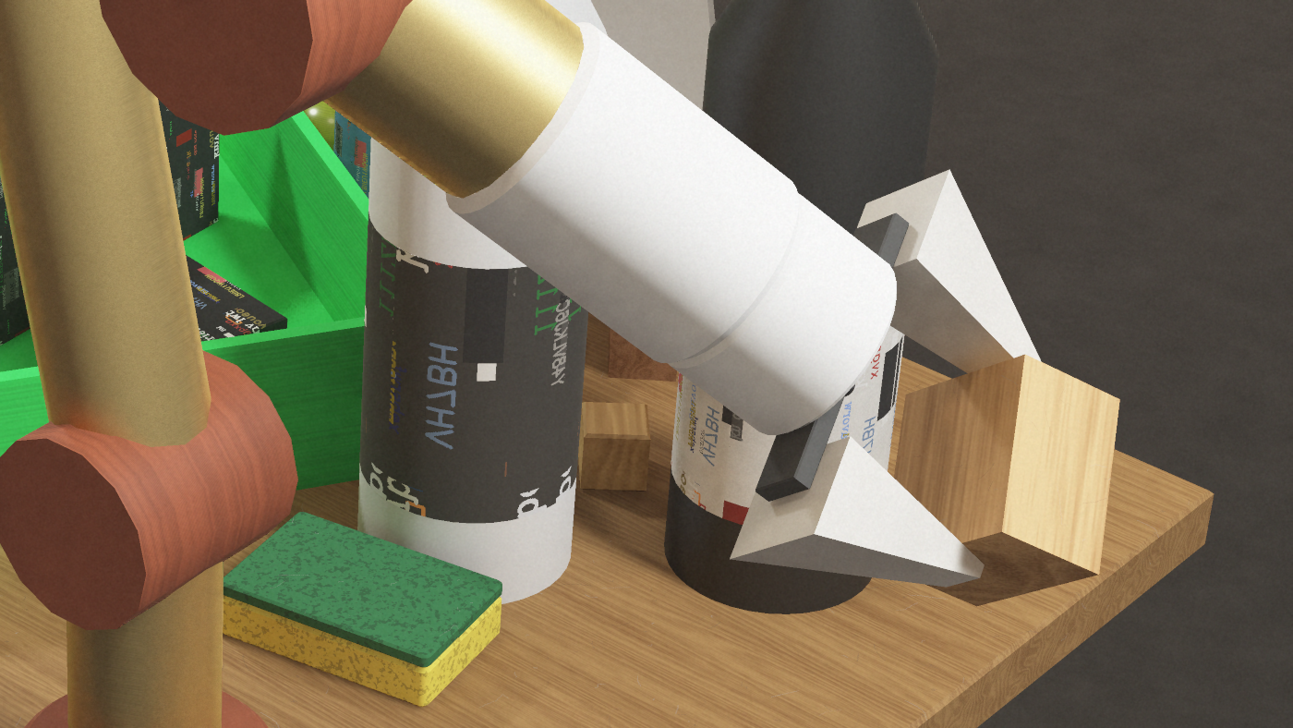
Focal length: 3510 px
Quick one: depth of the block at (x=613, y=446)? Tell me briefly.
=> Its depth is about 4.8 feet.
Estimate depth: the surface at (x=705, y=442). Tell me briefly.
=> It's about 4.6 feet away.
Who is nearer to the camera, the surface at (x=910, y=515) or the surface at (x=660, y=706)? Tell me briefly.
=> Closer: the surface at (x=910, y=515)
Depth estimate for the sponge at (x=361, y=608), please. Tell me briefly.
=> 4.4 feet from the camera.
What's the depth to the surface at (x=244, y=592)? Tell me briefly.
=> It's about 4.5 feet away.
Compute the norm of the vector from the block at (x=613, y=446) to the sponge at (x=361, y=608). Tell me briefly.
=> About 0.5 feet apart.
